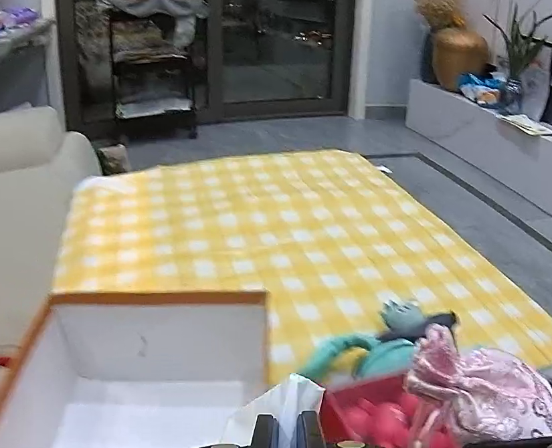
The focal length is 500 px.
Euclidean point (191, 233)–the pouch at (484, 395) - 654 millimetres
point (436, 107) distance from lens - 2585 millimetres
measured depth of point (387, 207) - 886 millimetres
